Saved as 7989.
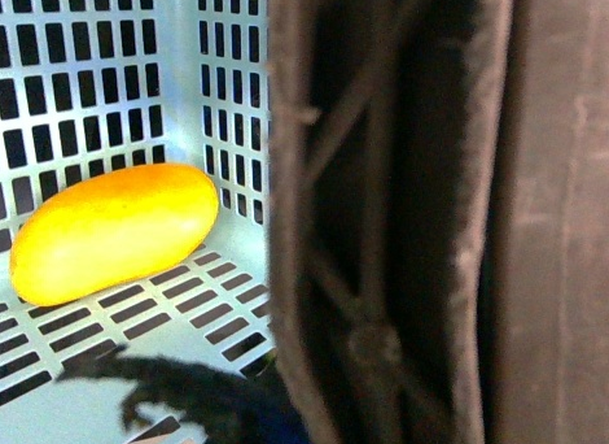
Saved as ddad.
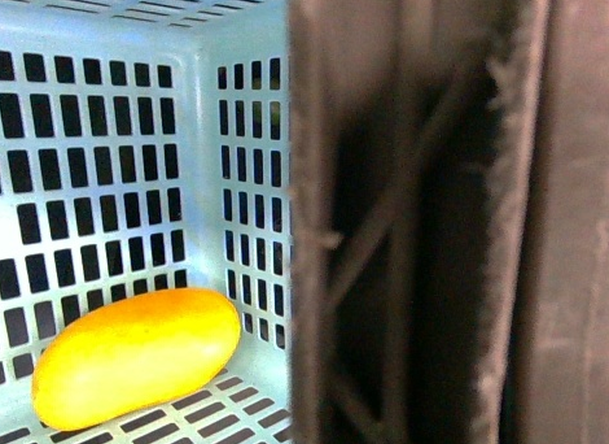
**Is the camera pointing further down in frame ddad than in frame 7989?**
No.

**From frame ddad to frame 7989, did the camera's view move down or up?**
Down.

